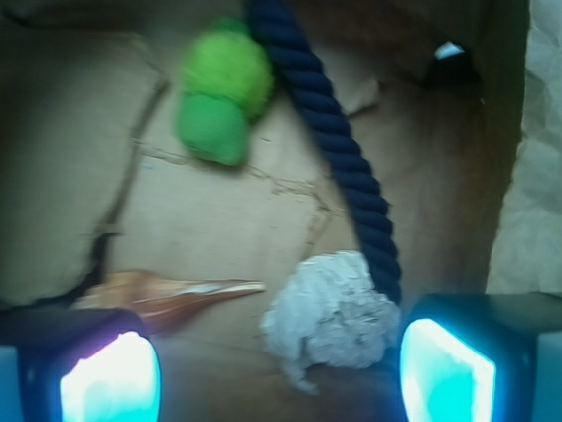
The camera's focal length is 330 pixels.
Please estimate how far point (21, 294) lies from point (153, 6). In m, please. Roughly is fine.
0.17

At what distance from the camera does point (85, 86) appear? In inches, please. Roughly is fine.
7

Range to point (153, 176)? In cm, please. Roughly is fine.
17

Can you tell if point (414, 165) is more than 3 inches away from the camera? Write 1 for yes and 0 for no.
1

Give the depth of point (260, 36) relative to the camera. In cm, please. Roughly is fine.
14

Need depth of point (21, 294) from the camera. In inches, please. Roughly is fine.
6

